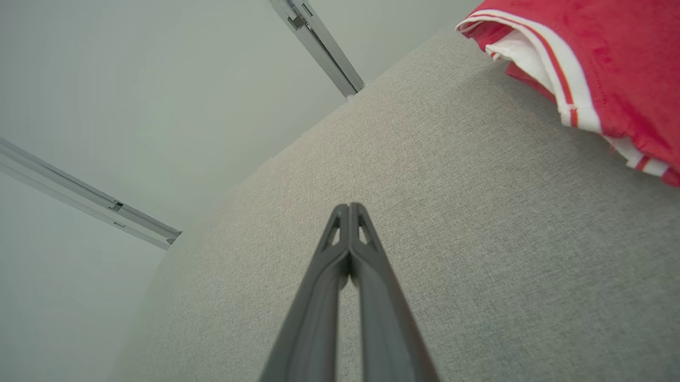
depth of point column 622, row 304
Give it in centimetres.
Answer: 12.8 centimetres
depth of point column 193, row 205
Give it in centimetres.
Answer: 107.1 centimetres
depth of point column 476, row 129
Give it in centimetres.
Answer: 23.3 centimetres
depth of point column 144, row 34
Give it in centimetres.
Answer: 65.8 centimetres
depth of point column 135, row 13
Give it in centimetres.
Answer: 62.4 centimetres
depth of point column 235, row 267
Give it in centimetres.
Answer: 36.0 centimetres
